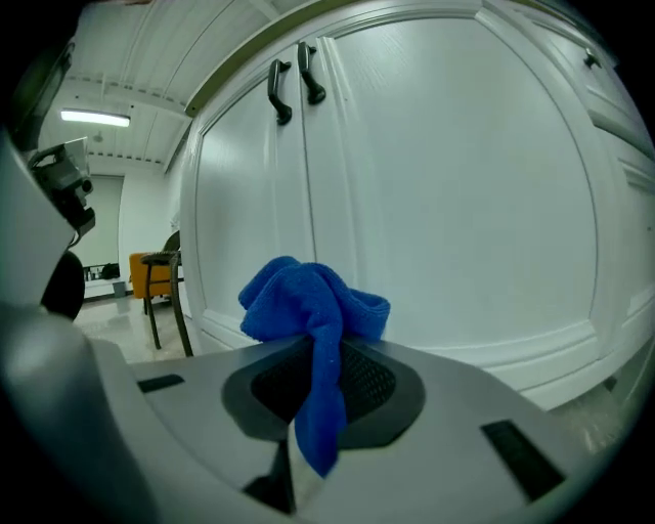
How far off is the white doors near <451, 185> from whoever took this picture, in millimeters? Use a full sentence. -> In camera coordinates, the white doors near <451, 185> has a depth of 77 mm.
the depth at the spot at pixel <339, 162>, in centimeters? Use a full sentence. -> The spot at pixel <339, 162> lies at roughly 10.7 cm from the camera.
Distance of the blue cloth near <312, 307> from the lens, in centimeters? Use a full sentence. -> Along the camera's viewing axis, the blue cloth near <312, 307> is 9.9 cm out.
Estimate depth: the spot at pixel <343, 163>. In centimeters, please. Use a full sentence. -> Relative to the camera, the spot at pixel <343, 163> sits at a depth of 10.5 cm.
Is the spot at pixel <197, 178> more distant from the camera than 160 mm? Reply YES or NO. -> YES
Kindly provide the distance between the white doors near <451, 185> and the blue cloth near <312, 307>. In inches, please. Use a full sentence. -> The white doors near <451, 185> and the blue cloth near <312, 307> sit about 4.7 in from each other.
